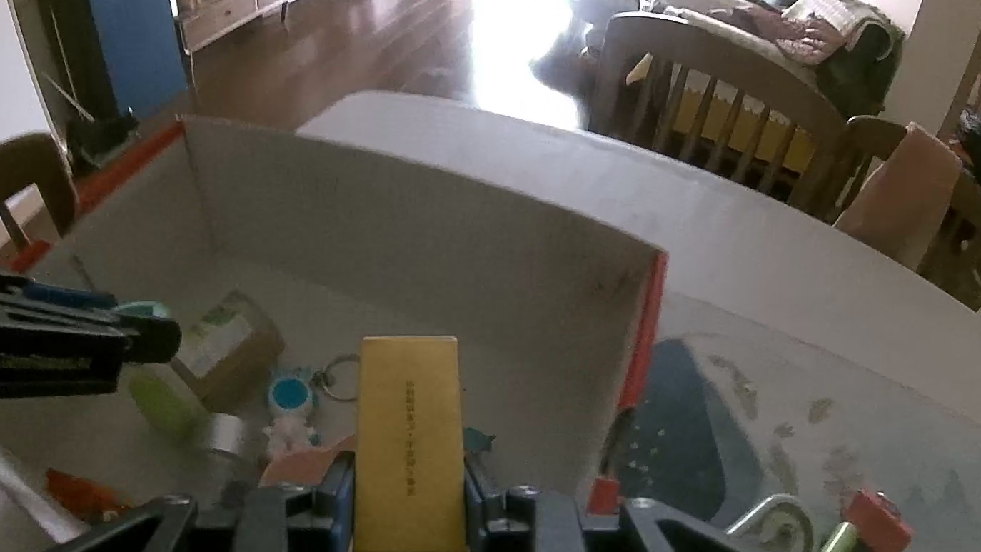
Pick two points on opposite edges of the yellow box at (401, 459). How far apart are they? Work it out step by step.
Real size ≈ 2.7 cm
Endpoints: (355, 460), (463, 458)
Size in the image = √((463 - 355)² + (460 - 458)²) = 108 px
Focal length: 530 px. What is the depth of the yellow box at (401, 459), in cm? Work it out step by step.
Depth = focal length × real size / size in the image = 530 × 2.7 / 108 = 13.2 cm
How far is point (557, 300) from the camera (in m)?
0.26
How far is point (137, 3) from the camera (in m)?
1.58
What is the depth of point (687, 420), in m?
0.29
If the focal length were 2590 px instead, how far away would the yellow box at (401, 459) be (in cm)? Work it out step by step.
Depth = focal length × real size / size in the image = 2590 × 2.7 / 108 = 64.8 cm
